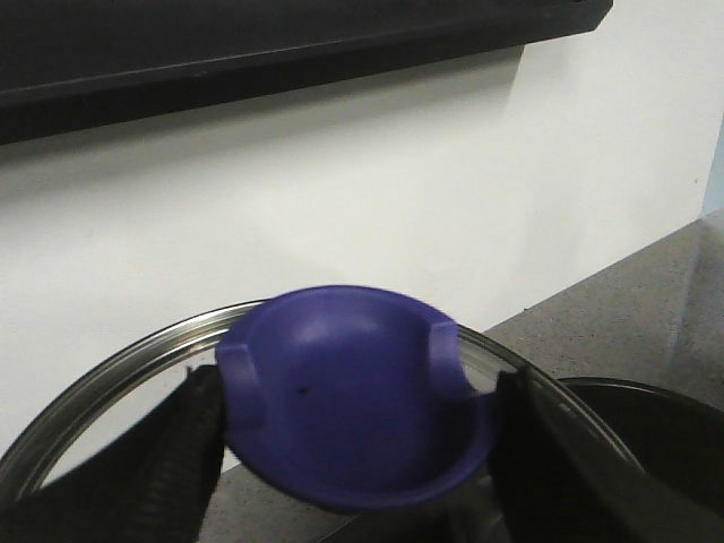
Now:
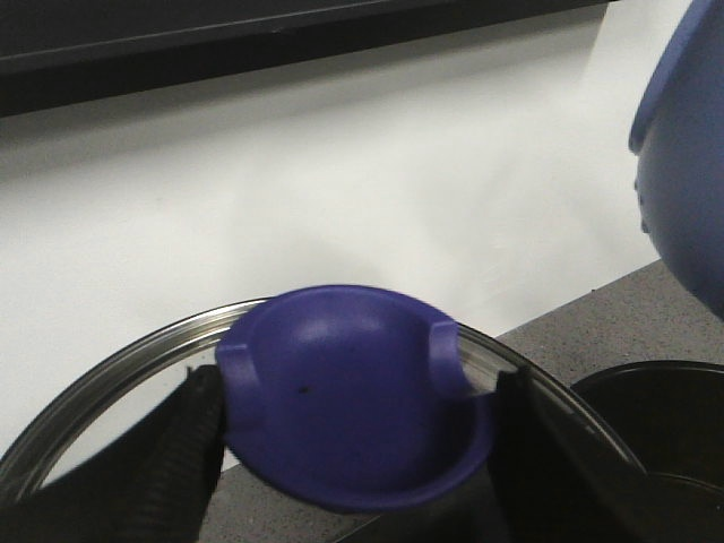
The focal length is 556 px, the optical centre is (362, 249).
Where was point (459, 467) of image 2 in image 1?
on the gripper
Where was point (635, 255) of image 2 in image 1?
[564, 274]
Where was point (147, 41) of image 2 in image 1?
[67, 87]
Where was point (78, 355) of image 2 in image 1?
[3, 396]
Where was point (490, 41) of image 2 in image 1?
[416, 78]
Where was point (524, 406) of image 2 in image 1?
on the gripper
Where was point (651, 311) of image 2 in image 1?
[577, 328]
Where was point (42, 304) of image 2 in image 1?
out of view
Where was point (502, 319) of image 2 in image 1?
hidden
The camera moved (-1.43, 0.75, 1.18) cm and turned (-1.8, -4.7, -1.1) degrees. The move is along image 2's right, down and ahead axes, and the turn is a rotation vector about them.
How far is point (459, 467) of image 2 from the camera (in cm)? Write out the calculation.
Match in image 1: it moves with the camera, so can't triangulate
Estimated depth ≈ 10.2 cm
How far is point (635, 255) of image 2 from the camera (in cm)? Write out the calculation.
Match in image 1: (564, 274)
Lens distortion: small
Without the rotation = (564, 274) rotated by (1.8, 4.7, 1.1) degrees = (617, 262)
Disparity in x = 617 - 635 = -18 px
Pixels from centre = 617 - 362 = 255 px
Depth = (focal length · move right - pixels from centre · move ahead) / disparity = (556 · (-1.43) - 255 · 1.18) / (-18) = (-795.08 - 300.9) / (-18) = -1095.98 / (-18) = 60.9 cm
